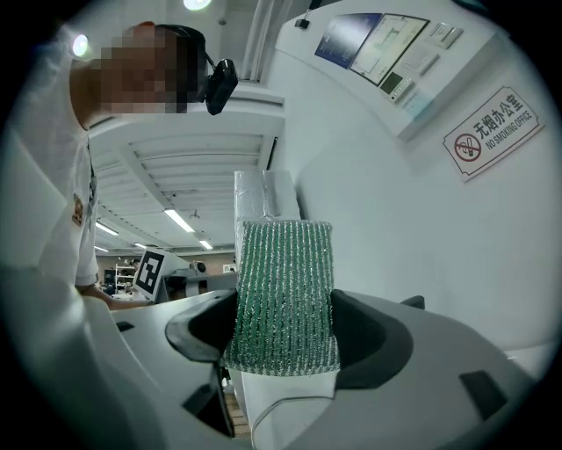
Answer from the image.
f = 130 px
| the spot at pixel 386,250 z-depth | 34 cm |
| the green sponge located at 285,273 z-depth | 9 cm |
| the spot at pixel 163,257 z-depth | 13 cm |
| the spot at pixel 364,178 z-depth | 41 cm |
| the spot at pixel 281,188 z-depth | 79 cm |
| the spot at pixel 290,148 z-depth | 102 cm |
